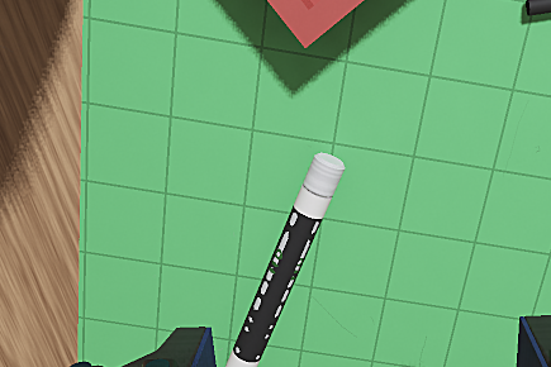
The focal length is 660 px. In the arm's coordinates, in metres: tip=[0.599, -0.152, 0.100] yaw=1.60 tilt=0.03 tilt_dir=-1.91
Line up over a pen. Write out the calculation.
Pen: pixel (279, 280)
Spot straight below the gripper: (367, 229)
Error right in the image ≈ -0.029 m
Error up in the image ≈ -0.013 m
Image right, in the arm's axes = (cos(yaw), sin(yaw)) = (cos(1.60), sin(1.60)) = (-0.029, 1.000)
Image up, in the arm's axes = (-sin(yaw), cos(yaw)) = (-1.000, -0.029)
Move = error right * image right + error up * image up = -0.029 * (-0.029, 1.000) + (-0.013) * (-1.000, -0.029) = (0.014, -0.029) m
Goal = tip + move = (0.599, -0.152) + (0.014, -0.029) = (0.613, -0.181) m
Length of the move = sqrt(0.014^2 + (-0.029)^2) = 0.032 m
Lined up already (within 0.02 m)? 0.032 >= 0.02, so no
